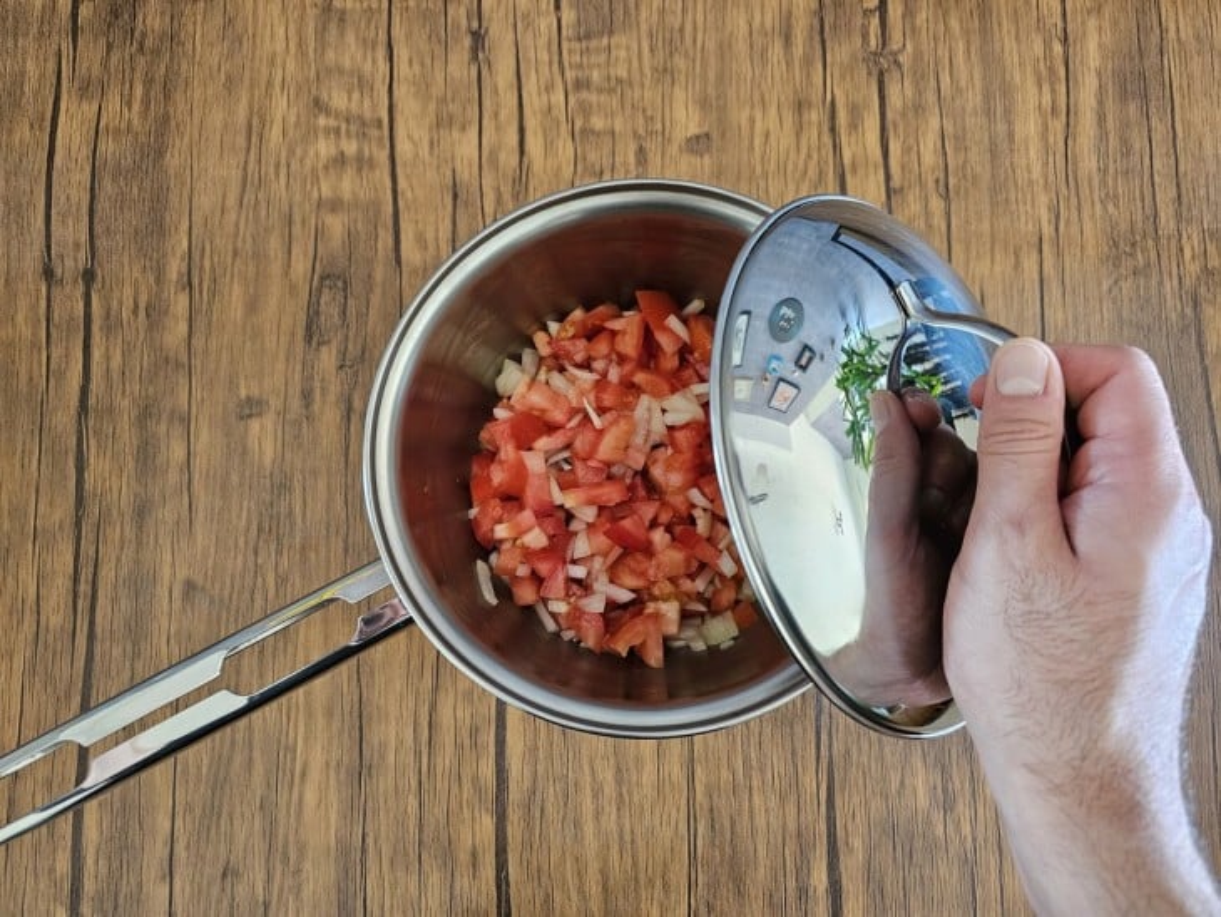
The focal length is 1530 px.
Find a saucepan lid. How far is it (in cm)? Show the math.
Location: (832, 457)
Edges: (827, 196), (877, 728)
Span in pixels = sqrt((877 - 827)^2 + (728 - 196)^2) = 534 px
Real span ≈ 15.5 cm
Depth = focal length * real span / span in pixels = 1530 * 15.5 / 534 = 44.4 cm
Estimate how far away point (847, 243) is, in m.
0.45
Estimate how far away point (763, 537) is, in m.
0.44
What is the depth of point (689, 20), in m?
0.61
